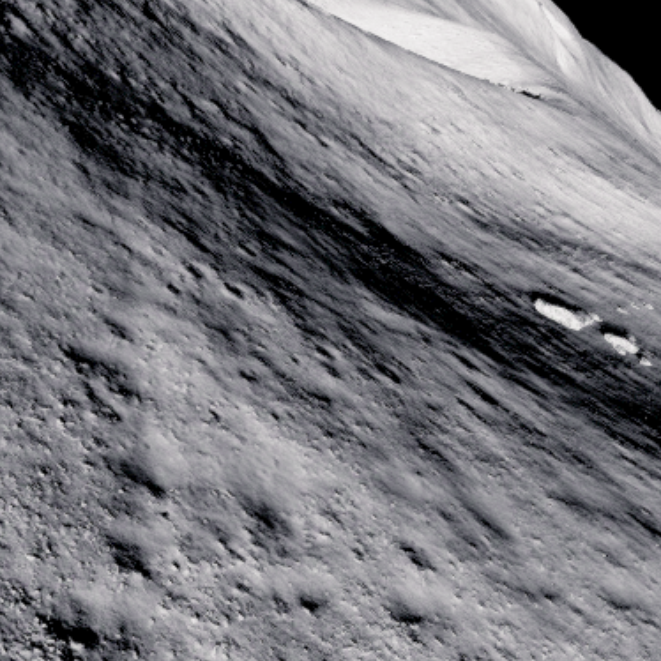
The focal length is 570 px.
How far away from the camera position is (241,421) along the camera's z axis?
28.7 ft

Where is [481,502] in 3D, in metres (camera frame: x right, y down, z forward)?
(2.60, 3.04, 9.86)

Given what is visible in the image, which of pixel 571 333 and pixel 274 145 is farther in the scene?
pixel 274 145

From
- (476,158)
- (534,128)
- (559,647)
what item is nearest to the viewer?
(559,647)

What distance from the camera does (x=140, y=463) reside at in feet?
23.9

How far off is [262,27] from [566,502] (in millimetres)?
36264

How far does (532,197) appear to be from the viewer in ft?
125

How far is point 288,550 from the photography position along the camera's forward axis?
23.7ft

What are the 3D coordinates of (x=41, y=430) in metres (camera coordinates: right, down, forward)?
(-3.72, 1.28, 6.89)

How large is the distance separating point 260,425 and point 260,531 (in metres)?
1.99

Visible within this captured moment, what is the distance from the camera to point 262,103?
92.1ft

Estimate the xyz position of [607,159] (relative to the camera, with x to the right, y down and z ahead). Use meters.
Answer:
(23.49, -14.37, 52.32)

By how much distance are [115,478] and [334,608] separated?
323 centimetres

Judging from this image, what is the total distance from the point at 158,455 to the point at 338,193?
16.8 m

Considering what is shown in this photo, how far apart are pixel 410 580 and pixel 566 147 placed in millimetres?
49330

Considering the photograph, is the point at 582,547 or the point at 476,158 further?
the point at 476,158

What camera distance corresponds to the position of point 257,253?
1401cm

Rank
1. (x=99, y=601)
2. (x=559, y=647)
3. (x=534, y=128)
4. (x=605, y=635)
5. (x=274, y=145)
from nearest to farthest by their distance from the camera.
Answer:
(x=99, y=601) < (x=559, y=647) < (x=605, y=635) < (x=274, y=145) < (x=534, y=128)

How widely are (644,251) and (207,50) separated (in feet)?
91.2

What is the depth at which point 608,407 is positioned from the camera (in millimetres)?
15749

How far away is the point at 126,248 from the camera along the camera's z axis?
37.0 ft

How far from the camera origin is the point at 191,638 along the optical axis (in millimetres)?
5759

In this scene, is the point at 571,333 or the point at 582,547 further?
the point at 571,333
